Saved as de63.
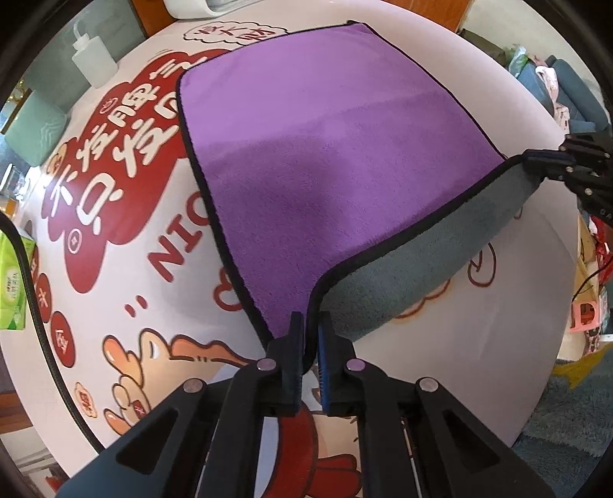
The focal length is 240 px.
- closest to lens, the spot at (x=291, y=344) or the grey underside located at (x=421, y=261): The spot at (x=291, y=344)
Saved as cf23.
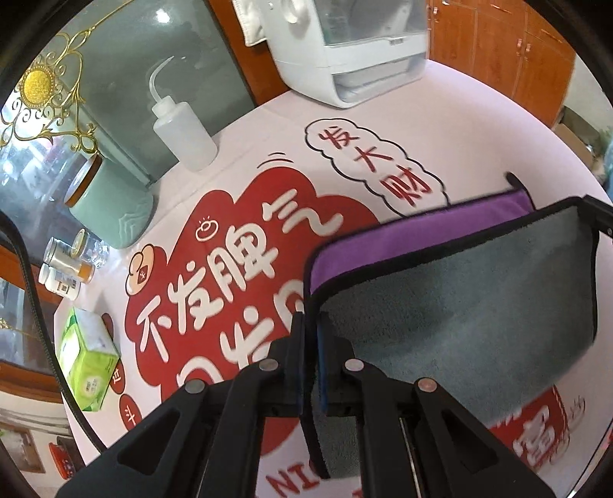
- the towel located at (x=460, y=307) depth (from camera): 6 inches
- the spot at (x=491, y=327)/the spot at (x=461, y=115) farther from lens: The spot at (x=461, y=115)
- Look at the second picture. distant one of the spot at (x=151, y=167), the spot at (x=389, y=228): The spot at (x=151, y=167)
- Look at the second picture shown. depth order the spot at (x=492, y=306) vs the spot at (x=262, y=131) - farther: The spot at (x=262, y=131)
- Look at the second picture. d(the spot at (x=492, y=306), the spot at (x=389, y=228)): 5 inches
